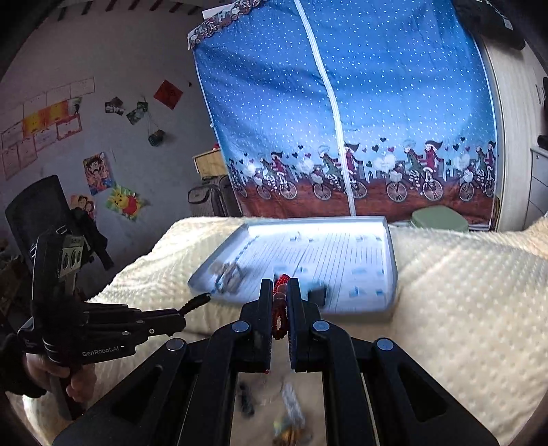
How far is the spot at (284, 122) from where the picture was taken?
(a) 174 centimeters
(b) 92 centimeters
(b)

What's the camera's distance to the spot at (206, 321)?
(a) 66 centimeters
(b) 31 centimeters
(b)

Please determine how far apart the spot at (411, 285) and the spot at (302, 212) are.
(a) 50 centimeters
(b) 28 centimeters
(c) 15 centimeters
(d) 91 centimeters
(d)

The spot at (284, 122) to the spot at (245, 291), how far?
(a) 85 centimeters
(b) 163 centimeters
(a)

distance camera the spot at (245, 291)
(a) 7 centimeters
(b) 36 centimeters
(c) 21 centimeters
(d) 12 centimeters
(b)

